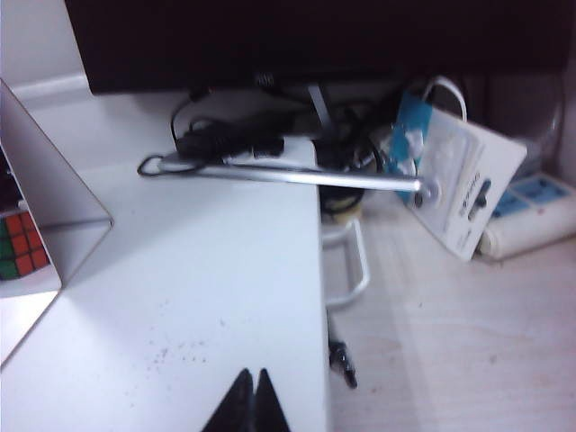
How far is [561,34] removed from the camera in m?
0.311

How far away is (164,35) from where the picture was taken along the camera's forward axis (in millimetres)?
461

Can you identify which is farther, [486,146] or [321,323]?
[486,146]

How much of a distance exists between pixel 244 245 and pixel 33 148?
0.181m

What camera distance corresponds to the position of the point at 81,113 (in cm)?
61.4

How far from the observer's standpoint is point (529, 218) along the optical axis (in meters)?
0.339

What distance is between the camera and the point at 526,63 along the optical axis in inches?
12.99

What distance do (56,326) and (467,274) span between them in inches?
12.38

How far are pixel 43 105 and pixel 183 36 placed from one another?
298 mm

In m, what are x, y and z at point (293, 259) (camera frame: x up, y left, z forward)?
(-0.033, 0.000, 0.301)

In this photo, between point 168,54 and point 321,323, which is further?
point 168,54

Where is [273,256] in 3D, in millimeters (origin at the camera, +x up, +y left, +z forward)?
(-31, 15, 310)

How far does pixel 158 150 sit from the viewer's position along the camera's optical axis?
637 millimetres

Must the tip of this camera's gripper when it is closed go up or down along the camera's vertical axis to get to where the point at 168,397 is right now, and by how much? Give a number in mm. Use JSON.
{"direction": "down", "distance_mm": 59}

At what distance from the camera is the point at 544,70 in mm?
331

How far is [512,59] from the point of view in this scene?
1.088 feet

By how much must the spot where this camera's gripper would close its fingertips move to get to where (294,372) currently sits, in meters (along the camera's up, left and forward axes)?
(-0.046, -0.010, 0.121)

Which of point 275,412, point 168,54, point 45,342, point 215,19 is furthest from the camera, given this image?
point 168,54

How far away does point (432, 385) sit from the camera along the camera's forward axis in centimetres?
25.9

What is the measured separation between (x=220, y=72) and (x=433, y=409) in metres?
0.381

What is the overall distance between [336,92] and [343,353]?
15.13 inches

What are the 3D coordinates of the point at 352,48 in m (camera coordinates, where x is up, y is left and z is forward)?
(0.153, -0.054, 0.377)

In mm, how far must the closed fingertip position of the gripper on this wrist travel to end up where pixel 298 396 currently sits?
121

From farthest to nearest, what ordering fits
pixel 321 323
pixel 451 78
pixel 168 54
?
pixel 168 54 → pixel 451 78 → pixel 321 323

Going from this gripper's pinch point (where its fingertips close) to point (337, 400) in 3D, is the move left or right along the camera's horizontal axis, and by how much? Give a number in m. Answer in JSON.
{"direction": "right", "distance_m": 0.037}

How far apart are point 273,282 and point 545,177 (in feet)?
0.945

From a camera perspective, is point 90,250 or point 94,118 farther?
point 94,118
